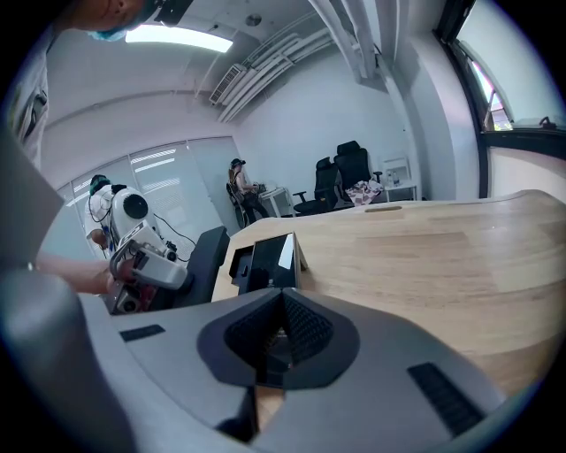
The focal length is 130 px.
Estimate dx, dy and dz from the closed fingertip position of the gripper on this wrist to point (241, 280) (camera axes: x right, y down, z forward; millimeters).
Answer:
(-58, 37, 94)

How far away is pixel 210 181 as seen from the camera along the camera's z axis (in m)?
2.432

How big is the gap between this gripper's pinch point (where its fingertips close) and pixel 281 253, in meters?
0.079

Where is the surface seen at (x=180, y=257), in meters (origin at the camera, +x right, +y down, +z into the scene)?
(-1.814, 0.610, 2.021)

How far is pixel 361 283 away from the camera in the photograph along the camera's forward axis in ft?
0.604

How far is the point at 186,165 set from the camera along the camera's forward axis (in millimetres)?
2093

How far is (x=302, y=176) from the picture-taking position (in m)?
2.486

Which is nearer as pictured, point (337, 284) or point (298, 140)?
point (337, 284)

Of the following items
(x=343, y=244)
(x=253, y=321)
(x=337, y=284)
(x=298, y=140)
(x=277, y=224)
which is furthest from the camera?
(x=298, y=140)

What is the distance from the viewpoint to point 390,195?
1775 millimetres

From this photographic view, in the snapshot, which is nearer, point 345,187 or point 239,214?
point 345,187

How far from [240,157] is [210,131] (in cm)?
93.0

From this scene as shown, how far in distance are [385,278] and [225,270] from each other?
16.35 inches

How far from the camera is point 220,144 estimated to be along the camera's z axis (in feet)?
8.435

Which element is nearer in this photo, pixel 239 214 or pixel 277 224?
pixel 277 224

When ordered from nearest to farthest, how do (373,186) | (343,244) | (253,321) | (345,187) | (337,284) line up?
(253,321), (337,284), (343,244), (373,186), (345,187)

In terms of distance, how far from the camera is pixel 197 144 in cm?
221.1

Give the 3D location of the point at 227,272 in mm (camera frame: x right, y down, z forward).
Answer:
(-166, 149, 375)

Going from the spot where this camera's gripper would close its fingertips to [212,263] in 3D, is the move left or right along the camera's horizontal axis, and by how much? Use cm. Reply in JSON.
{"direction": "left", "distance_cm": 7.2}

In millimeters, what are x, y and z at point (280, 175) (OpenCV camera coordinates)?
(-38, -1016, 2732)

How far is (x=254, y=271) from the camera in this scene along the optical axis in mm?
185

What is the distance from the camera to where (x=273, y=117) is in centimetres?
224.9

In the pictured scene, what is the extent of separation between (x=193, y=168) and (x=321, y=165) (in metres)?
2.356

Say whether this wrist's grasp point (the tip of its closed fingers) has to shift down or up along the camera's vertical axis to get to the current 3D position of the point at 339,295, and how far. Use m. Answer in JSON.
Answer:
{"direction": "down", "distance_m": 0.058}

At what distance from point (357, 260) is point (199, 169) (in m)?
2.936

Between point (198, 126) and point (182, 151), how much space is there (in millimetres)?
702

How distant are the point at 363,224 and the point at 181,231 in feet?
8.681
